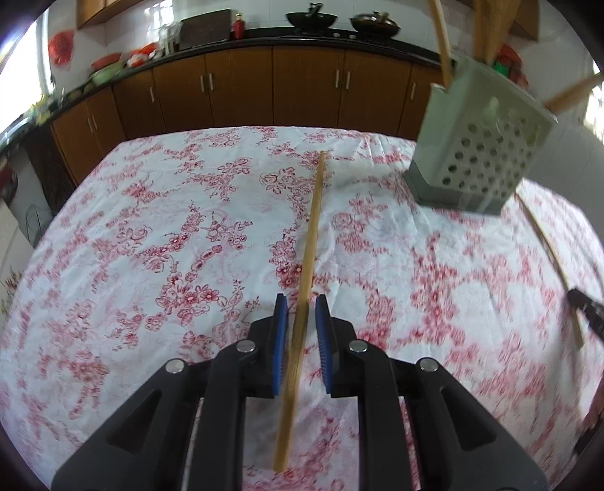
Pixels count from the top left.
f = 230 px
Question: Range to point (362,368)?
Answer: ~67 mm

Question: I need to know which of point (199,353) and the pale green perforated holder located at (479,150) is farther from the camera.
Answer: The pale green perforated holder located at (479,150)

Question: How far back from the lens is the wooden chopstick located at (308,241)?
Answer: ~156 mm

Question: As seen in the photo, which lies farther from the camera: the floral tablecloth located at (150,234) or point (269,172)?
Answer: Point (269,172)

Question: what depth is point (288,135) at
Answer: ~260 mm

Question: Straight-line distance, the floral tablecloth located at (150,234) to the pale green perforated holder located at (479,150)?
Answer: ~275 mm

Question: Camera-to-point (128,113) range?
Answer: ~1043 mm

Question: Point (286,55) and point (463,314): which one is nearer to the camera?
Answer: Point (463,314)

